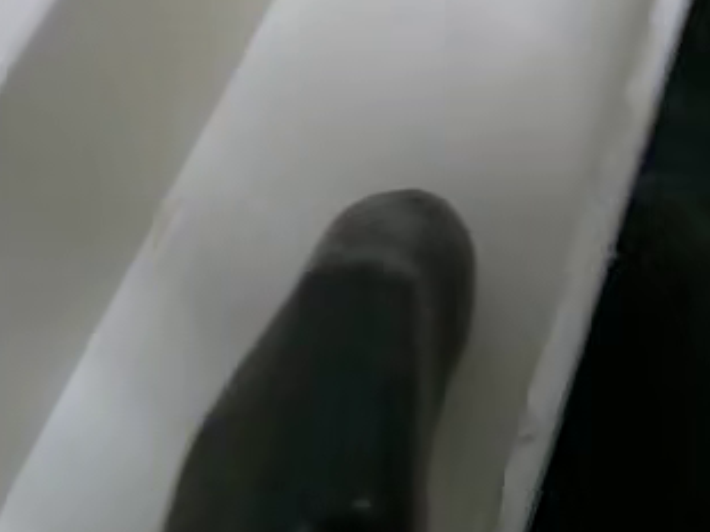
### Between the spot at (x=412, y=281) and the spot at (x=160, y=259), how much farther out is the latter in mm? Tell me briefly.
Just about 58 mm.

### Find the distance between the spot at (x=245, y=393) and the camera. I need it in mm. Tell me briefly.
Estimated at 68 mm.

### Please estimate how far the spot at (x=407, y=286) lies from the spot at (x=78, y=366). I need it in mm. Tell me briefly.
Best guess: 67 mm.

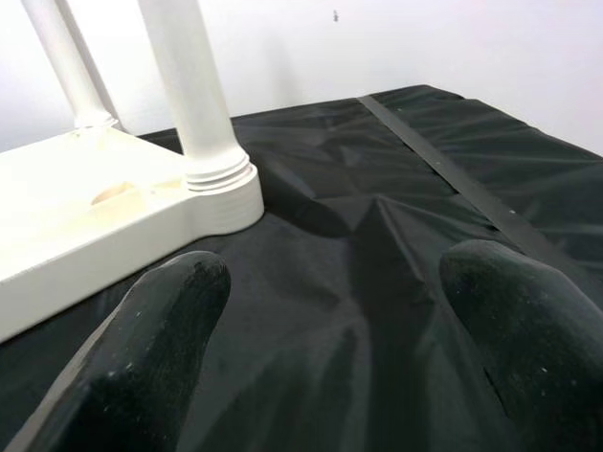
### Find the distance between the spot at (x=530, y=403) and the camera. I need it in mm. Tell me briefly.
Estimated at 67 mm.

### Please estimate how far the spot at (x=391, y=119) lies from the spot at (x=202, y=45). I need it in mm. Tell me briefly.
Best guess: 267 mm.

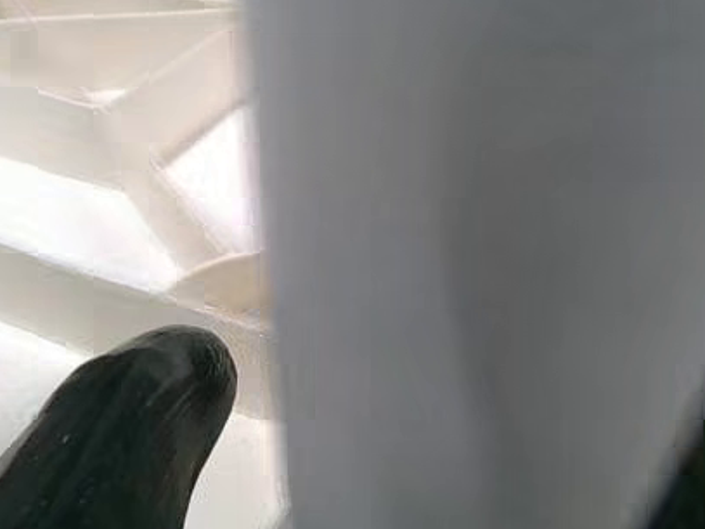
### Find the distance between the spot at (x=563, y=47) and the camera. I need it in mm. Tell me briefly.
Estimated at 45 mm.

### Please estimate how far the spot at (x=210, y=375) lies from the spot at (x=115, y=361). I need it in mm. Tell me briefly.
Best guess: 13 mm.

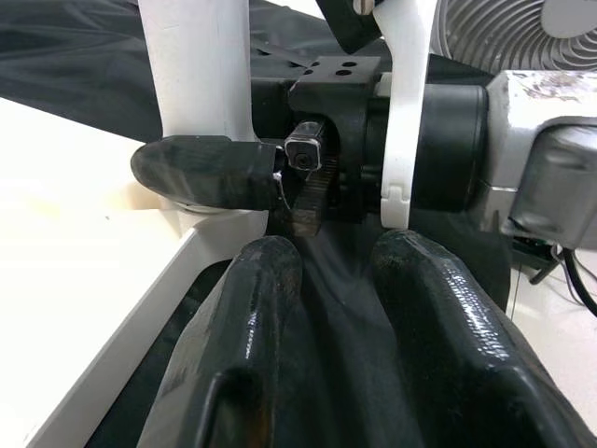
### Find the distance between the spot at (x=382, y=175) and the camera. I need it in mm. Tell me briefly.
Estimated at 113 mm.

### Please estimate how far the spot at (x=534, y=96) lies from the spot at (x=503, y=39). I need it in mm. Tell me briefly.
Best guess: 368 mm.

